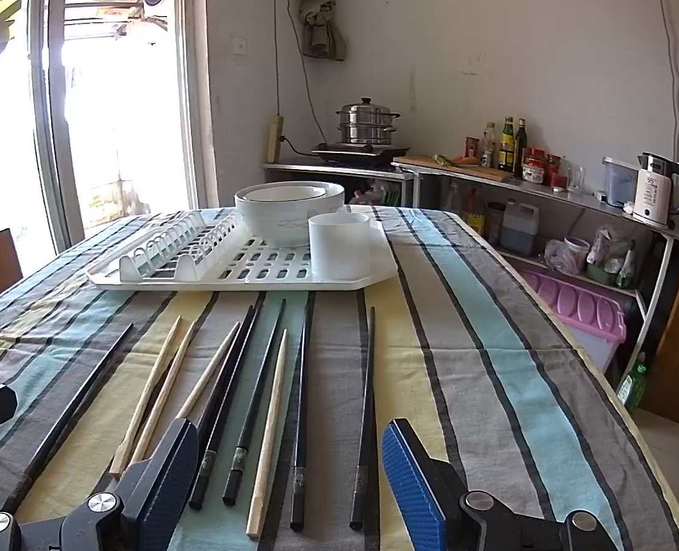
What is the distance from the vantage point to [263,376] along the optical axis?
10.78 inches

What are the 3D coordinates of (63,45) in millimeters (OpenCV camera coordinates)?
(-927, -894, 914)

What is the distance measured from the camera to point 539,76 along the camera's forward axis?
4.561 feet

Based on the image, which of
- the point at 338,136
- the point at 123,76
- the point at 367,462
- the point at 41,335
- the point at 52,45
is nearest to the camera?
the point at 367,462

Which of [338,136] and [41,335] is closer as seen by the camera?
[41,335]

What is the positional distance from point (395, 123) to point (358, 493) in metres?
1.93

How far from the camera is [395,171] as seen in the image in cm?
148.0

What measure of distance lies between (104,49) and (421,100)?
267.9 cm

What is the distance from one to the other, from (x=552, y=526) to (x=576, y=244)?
175.9cm

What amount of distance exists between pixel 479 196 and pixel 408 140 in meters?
0.48

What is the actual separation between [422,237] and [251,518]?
52.4 centimetres

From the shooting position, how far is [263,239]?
1.721 feet

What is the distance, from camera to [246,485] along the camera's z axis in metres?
0.18

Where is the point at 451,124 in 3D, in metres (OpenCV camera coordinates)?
(0.559, -0.745, 1.711)

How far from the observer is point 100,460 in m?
0.18

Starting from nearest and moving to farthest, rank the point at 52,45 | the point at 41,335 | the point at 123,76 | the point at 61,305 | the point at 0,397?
the point at 0,397 < the point at 41,335 < the point at 61,305 < the point at 52,45 < the point at 123,76

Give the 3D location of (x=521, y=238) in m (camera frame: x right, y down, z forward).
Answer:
(0.810, -0.186, 1.551)

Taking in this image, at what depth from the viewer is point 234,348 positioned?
303mm

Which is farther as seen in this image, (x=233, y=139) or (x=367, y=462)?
(x=233, y=139)

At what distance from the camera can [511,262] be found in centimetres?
161.3

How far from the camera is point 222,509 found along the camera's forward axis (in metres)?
0.17

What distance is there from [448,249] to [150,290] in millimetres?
426

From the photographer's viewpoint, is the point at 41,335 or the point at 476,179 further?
the point at 476,179
